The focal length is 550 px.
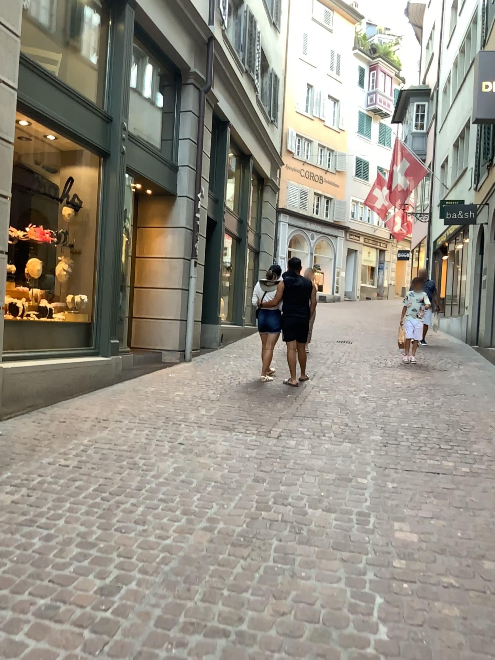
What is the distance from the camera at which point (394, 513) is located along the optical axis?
3.12m

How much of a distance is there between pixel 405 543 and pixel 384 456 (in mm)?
1370

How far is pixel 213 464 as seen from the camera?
3824 millimetres

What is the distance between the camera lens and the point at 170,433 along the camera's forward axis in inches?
175

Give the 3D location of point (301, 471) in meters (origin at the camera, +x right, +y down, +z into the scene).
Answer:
(0.37, 1.01, 3.73)

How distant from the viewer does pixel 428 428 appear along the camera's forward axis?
494 centimetres

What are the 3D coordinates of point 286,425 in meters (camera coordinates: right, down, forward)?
(0.35, 0.91, 4.85)

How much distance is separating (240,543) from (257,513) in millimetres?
377

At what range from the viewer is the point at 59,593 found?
224cm

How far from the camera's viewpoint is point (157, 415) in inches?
195

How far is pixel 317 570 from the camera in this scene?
249 cm

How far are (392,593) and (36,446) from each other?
2.77 meters

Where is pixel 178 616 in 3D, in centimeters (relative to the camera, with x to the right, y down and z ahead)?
(-27, 114, 213)

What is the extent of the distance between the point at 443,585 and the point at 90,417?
3.27m

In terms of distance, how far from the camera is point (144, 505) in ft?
10.2

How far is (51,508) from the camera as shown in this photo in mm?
3023
